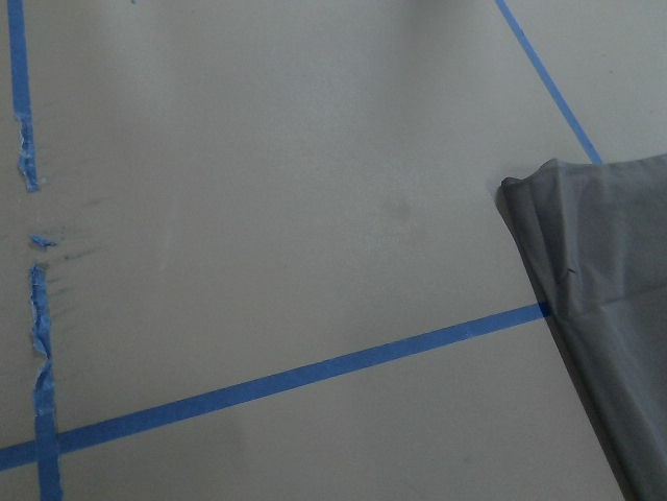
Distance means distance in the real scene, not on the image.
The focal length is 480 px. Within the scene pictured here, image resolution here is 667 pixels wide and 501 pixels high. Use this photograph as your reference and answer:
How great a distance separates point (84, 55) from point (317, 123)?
0.17 m

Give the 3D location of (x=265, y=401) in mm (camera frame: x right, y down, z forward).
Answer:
(-37, 79, 259)

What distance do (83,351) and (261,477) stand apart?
4.43 inches

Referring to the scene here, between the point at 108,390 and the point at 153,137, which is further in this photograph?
the point at 153,137

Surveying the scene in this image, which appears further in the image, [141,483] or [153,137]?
[153,137]

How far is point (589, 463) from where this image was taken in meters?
0.28

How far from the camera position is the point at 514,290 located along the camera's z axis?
1.044ft

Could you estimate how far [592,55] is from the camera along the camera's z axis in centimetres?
44.0

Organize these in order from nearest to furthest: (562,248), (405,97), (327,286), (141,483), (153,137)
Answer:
(141,483) < (327,286) < (153,137) < (562,248) < (405,97)

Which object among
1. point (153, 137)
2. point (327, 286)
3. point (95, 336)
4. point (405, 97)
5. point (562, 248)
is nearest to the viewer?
point (95, 336)

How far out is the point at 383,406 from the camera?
0.27 m

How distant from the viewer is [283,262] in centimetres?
29.5

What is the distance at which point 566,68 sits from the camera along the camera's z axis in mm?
424

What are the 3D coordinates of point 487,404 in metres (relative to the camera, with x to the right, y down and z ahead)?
(0.089, 0.088, 0.282)

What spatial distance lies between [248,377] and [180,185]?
0.417 ft

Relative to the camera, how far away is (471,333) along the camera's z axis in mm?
300

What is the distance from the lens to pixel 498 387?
0.29 meters

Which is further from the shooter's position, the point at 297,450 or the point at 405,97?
the point at 405,97

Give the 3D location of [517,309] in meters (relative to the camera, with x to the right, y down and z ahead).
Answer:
(0.118, 0.036, 0.313)

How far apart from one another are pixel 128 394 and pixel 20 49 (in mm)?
245

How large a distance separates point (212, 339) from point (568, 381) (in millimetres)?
216

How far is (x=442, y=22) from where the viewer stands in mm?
418

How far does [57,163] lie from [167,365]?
0.14 metres
